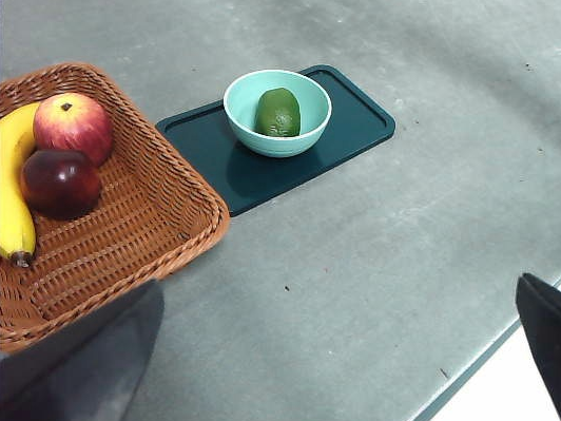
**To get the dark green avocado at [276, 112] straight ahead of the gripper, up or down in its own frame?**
For pointing at the dark green avocado at [276, 112], the required vertical shift in gripper coordinates is down.

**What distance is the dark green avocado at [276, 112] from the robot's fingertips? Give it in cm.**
About 44 cm.

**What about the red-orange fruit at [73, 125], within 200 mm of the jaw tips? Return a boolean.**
False

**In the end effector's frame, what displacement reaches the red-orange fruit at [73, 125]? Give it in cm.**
In gripper coordinates, the offset from the fingertips to the red-orange fruit at [73, 125] is 25 cm left, 4 cm down and 34 cm forward.

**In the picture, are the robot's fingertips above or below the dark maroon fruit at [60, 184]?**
In the picture, the robot's fingertips are below the dark maroon fruit at [60, 184].

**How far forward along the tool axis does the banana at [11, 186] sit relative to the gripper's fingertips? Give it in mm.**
That'd be 293 mm.

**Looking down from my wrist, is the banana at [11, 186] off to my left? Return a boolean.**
True

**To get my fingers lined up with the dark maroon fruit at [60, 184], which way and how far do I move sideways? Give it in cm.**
For the dark maroon fruit at [60, 184]: 25 cm left.

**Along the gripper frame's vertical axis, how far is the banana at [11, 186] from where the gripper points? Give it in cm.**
For the arm to point straight at the banana at [11, 186], its up/down shift in the gripper's frame is 9 cm down.

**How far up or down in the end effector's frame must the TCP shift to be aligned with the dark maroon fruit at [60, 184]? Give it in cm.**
In the gripper's own frame, the vertical correction needed to align with the dark maroon fruit at [60, 184] is 8 cm down.

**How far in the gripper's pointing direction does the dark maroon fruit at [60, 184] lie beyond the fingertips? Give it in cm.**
About 29 cm along the axis.

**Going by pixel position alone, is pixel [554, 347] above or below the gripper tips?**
Pixel [554, 347] appears below the gripper tips in the photo.

